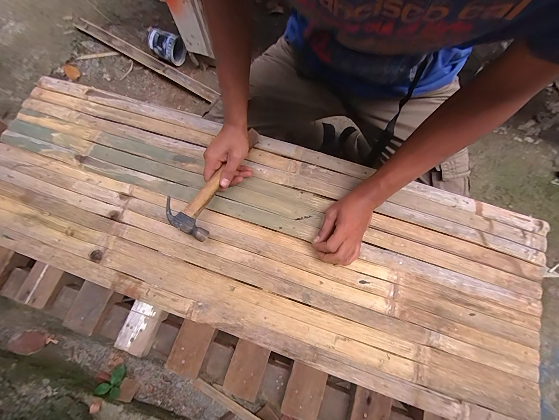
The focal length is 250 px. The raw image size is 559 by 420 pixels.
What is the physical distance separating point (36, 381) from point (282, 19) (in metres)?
1.665

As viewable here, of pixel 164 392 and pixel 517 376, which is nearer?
pixel 517 376

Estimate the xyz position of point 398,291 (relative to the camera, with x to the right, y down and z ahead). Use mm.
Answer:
(213, 145, 442)

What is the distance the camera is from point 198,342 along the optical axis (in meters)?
0.429

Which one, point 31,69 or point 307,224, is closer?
point 307,224

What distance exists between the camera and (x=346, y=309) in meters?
0.438

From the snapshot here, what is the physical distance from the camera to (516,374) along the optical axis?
40.8cm

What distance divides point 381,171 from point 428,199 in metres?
0.142

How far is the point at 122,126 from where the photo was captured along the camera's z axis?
0.545 metres

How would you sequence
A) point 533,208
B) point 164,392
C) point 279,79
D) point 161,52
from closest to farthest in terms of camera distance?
point 279,79
point 164,392
point 533,208
point 161,52

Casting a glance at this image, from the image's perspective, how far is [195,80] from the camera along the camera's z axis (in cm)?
114.1

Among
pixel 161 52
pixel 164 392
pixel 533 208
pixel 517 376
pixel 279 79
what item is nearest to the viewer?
pixel 517 376

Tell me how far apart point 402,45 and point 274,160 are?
0.290 meters

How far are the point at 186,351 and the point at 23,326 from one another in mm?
833

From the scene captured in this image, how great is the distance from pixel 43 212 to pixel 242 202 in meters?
0.396

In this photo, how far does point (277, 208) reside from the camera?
492 millimetres

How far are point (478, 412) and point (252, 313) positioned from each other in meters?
0.389

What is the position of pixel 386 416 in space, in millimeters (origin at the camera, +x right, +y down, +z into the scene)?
(172, 332, 397)

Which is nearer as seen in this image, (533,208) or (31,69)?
(533,208)

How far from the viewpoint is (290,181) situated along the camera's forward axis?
50.6 centimetres

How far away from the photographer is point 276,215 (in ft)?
1.600

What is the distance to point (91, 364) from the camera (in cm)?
80.0

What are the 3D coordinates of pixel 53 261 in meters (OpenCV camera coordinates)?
(-0.421, 0.096, 0.462)
